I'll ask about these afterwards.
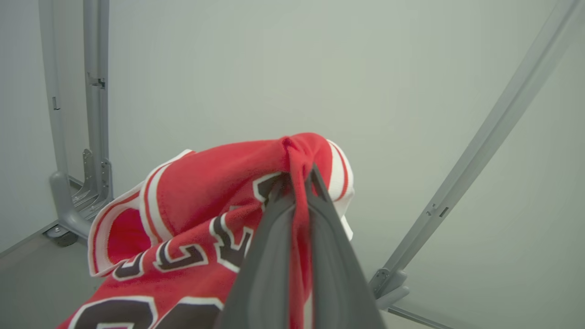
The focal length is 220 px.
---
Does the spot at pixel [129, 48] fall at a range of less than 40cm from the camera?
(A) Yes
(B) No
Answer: (B)
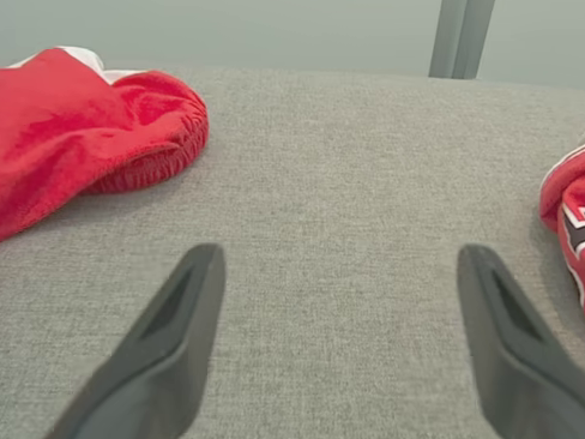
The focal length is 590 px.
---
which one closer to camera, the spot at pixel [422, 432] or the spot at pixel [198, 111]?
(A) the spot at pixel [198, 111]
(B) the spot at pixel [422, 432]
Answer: (B)
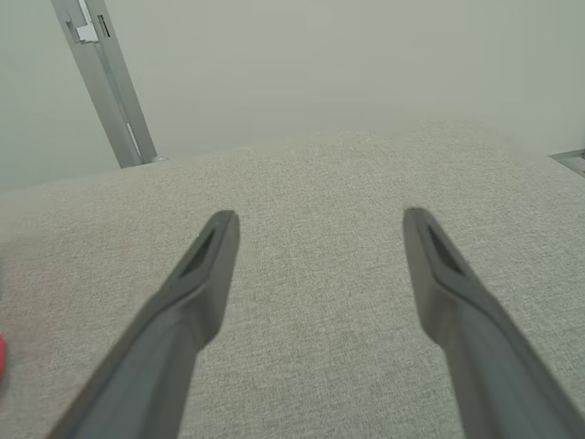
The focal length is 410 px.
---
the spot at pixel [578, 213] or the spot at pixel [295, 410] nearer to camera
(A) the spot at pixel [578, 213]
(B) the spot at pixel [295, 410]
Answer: (B)
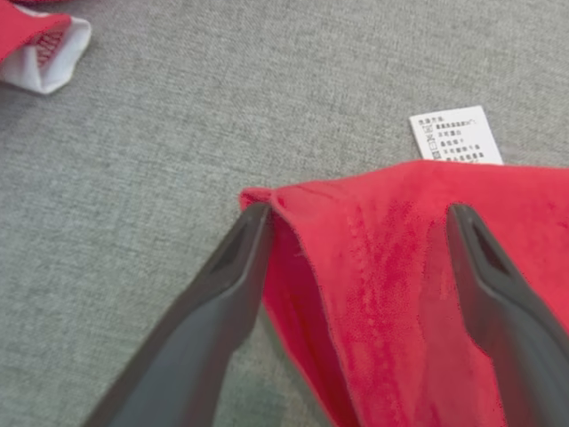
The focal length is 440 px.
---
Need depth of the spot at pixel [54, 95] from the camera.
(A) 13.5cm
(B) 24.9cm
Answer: (A)
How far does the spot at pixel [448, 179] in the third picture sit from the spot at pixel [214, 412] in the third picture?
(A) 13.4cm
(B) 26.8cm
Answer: (B)
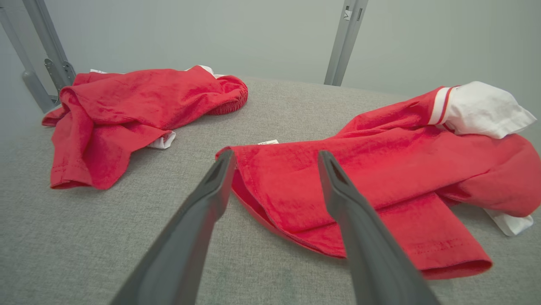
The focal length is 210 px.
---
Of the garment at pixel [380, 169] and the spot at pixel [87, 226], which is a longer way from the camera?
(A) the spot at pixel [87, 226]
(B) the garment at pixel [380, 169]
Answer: (B)
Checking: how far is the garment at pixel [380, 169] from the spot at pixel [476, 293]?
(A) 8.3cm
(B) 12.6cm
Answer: (B)
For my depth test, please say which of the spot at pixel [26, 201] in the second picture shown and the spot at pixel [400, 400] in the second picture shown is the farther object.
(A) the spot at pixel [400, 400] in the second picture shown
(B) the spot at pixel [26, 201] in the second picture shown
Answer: (B)
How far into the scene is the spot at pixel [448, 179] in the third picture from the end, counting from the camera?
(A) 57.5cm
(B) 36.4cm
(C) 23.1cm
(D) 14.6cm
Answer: (B)
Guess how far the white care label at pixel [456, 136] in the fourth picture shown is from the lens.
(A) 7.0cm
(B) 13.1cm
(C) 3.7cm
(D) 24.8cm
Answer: (B)
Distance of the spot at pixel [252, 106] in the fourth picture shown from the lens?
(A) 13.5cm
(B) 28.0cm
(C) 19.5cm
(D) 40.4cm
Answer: (A)
